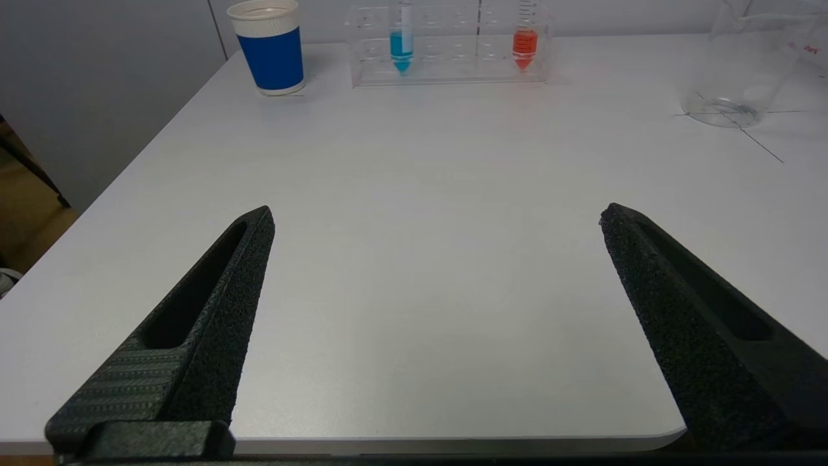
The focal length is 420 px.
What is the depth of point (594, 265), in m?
0.283
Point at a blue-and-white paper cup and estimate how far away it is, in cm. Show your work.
Pixel: (272, 63)
Edge pixels: (242, 49), (300, 44)
Apparent size = sqrt((300 - 242)^2 + (49 - 44)^2) = 58 px
Actual size ≈ 6.4 cm
Distance from the camera = focal length * actual size / apparent size = 420 * 6.4 / 58 = 46.3 cm
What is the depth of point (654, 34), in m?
0.639
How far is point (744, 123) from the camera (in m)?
0.416
